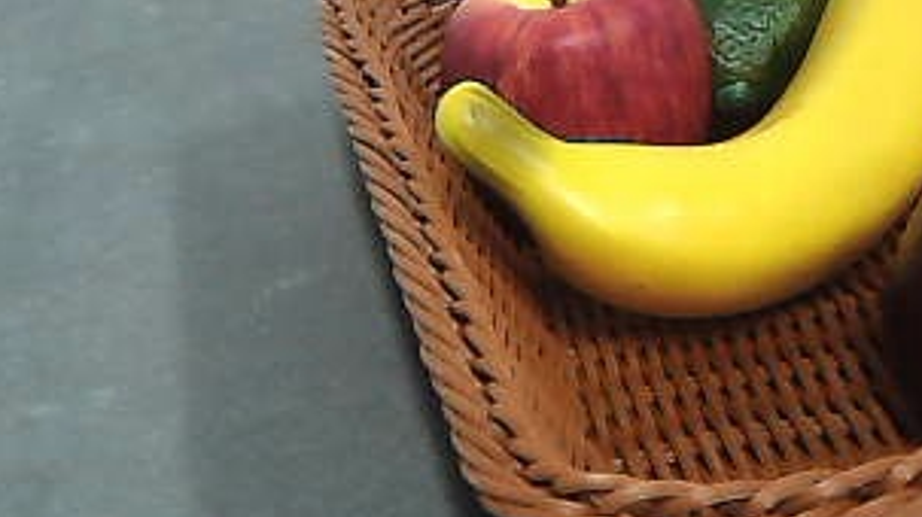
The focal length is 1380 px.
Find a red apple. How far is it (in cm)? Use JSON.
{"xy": [582, 31], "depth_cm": 33.5}
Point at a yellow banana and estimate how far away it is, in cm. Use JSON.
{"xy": [722, 229], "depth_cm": 30.6}
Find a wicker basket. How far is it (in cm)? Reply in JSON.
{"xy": [683, 488], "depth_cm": 21.2}
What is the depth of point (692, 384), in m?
0.317
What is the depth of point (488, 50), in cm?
34.6
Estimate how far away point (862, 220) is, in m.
0.318
